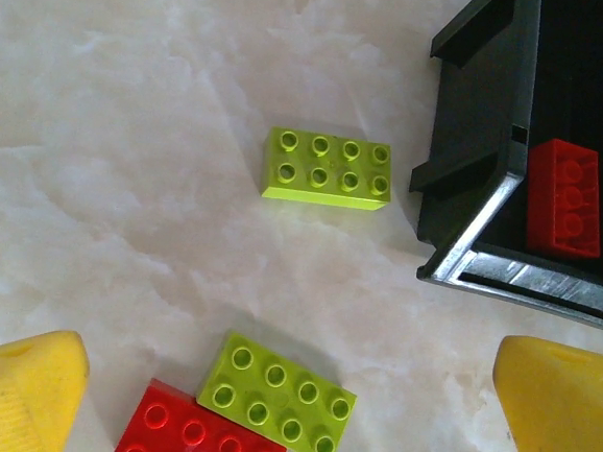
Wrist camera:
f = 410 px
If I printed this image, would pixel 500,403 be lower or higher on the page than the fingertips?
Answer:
In the image, pixel 500,403 appears lower than the fingertips.
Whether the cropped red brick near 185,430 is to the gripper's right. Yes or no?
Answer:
No
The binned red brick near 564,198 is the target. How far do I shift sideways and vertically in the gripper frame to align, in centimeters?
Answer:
The gripper should go 15.5 cm right and 2.5 cm down.
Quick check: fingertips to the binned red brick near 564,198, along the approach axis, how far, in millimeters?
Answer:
The binned red brick near 564,198: 139 mm.
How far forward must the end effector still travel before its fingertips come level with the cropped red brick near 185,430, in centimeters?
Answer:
About 3.5 cm along the axis.
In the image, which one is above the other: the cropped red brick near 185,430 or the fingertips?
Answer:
In the image, the fingertips are above the cropped red brick near 185,430.
